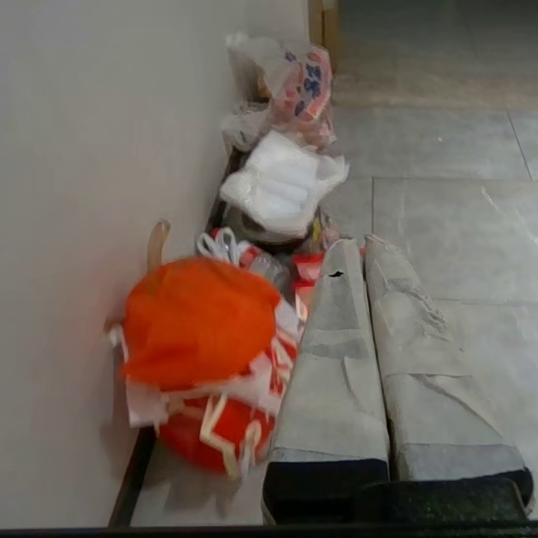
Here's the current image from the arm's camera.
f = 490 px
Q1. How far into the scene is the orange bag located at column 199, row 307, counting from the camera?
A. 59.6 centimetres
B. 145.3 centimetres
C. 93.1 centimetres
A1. A.

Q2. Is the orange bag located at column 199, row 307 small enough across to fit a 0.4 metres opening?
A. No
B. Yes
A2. B.

